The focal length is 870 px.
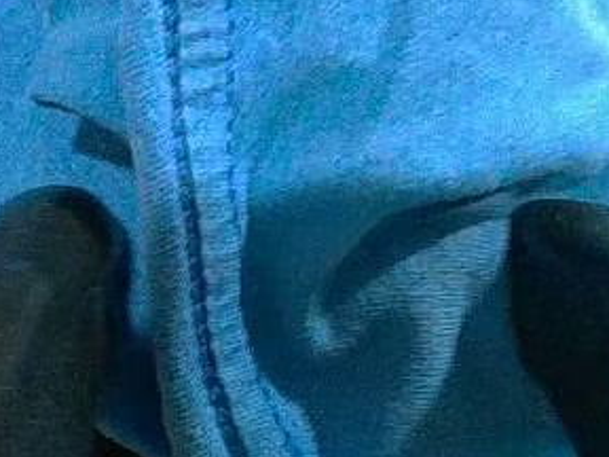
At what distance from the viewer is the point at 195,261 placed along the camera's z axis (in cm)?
8.7

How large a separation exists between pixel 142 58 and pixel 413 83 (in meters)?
0.029

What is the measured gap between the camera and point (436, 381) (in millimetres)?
101

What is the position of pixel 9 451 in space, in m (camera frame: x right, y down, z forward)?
(-0.021, 0.016, 0.063)

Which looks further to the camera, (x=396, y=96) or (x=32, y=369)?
(x=396, y=96)

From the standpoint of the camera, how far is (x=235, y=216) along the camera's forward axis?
0.088 metres

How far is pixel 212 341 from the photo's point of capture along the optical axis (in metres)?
0.090

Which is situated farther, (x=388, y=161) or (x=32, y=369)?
(x=388, y=161)

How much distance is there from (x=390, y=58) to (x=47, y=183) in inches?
1.80

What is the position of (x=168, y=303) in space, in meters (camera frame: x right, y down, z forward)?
(-0.014, 0.008, 0.088)

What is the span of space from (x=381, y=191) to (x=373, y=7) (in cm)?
2.0

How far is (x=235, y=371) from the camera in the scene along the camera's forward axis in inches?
3.61

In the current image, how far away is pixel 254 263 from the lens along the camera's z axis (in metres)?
0.093

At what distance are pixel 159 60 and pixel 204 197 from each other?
0.047 ft

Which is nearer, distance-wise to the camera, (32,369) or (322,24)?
(32,369)

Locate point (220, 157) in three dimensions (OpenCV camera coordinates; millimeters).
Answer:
(-8, -7, 86)

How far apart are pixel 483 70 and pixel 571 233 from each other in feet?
0.066

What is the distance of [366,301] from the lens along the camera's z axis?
0.098 metres

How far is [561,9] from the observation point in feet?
0.333

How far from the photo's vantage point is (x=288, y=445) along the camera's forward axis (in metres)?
0.095
